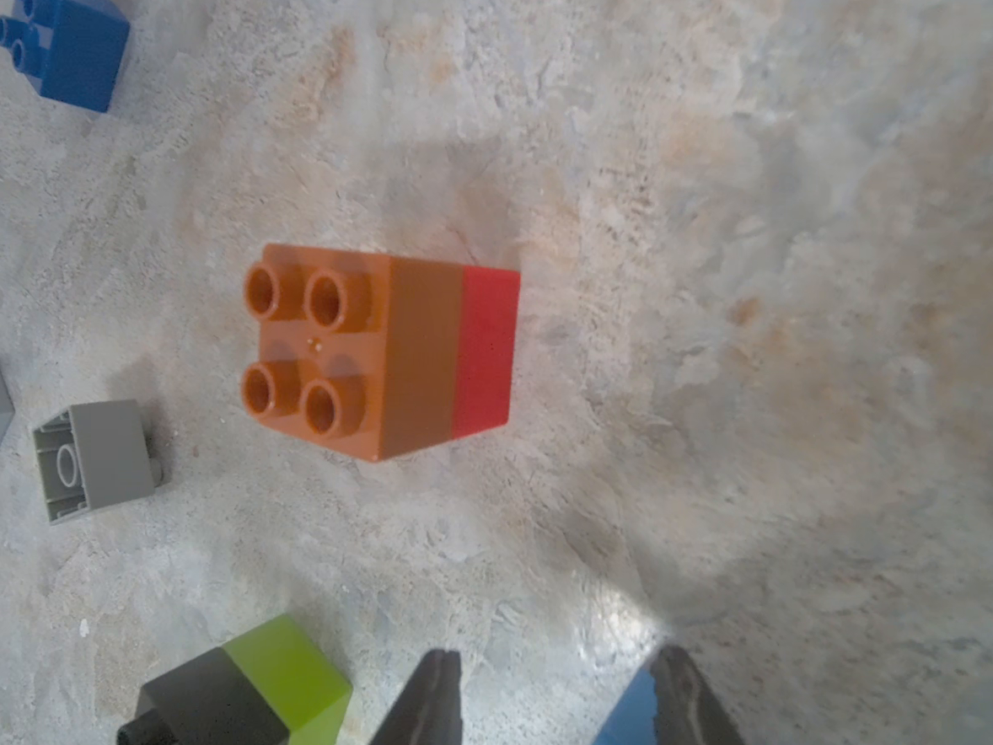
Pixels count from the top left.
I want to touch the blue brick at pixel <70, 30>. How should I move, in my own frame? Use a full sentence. Move the gripper 16.0 cm to the left, 9.1 cm up and 14.6 cm forward.
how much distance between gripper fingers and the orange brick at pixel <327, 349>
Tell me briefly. About 6.4 cm from the orange brick at pixel <327, 349>.
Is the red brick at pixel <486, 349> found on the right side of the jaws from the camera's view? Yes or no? no
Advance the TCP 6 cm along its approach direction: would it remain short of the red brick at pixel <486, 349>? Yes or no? no
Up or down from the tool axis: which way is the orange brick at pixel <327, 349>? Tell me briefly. You'd move up.
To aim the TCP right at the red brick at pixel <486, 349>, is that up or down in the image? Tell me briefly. That's a move up.
